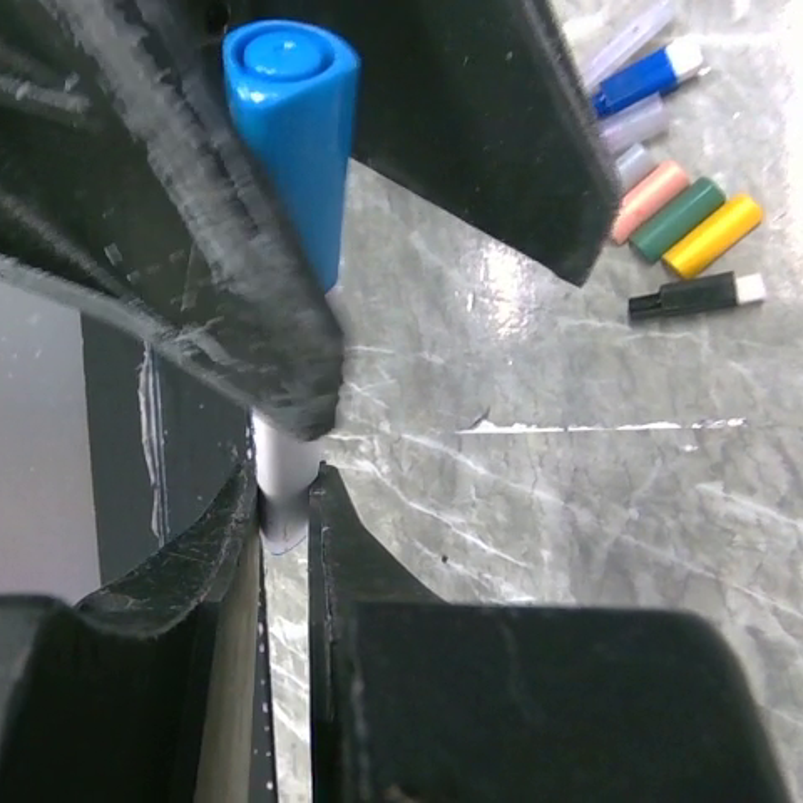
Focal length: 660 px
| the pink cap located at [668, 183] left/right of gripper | right |
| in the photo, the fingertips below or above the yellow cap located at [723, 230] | below |
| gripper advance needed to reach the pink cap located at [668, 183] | 124 mm |
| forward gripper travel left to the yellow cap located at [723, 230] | 105 mm |
